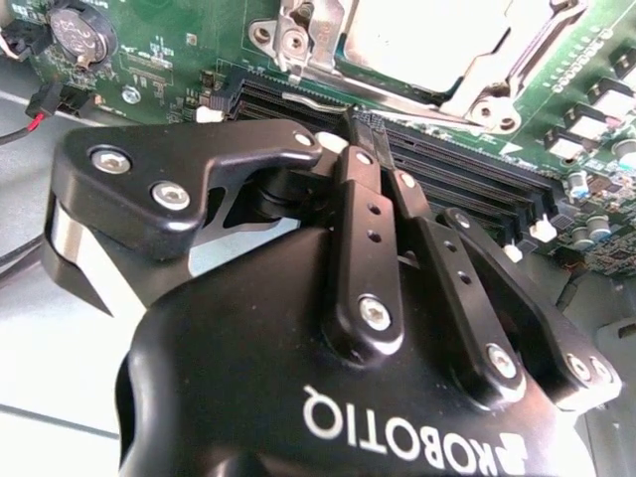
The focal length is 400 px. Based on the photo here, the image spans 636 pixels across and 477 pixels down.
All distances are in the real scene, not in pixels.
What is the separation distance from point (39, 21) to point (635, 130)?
8.34 inches

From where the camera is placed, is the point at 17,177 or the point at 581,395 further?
the point at 17,177

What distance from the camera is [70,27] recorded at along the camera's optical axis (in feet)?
0.424

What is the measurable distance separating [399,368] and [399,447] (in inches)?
0.58

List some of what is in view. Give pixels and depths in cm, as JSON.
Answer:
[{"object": "green motherboard", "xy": [180, 60], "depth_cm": 13.8}, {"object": "coin battery", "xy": [79, 34], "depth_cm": 13.0}, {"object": "cpu cover", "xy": [487, 89], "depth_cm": 13.0}]

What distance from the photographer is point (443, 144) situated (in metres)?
0.152

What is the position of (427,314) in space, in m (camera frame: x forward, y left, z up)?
(0.088, -0.025, -0.019)

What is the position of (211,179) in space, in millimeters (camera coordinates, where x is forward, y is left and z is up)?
(92, 25, 12)

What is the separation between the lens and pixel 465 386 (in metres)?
0.075

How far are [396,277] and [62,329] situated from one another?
11.7 centimetres

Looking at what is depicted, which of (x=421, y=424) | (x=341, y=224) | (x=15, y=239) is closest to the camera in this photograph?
(x=421, y=424)

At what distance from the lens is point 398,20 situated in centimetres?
11.3

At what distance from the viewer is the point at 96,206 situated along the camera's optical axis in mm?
74

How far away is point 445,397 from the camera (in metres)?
0.073

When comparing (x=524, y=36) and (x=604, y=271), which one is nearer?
(x=524, y=36)

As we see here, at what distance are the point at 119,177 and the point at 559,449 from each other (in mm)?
100

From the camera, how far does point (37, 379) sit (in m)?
0.123

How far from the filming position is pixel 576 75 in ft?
0.403
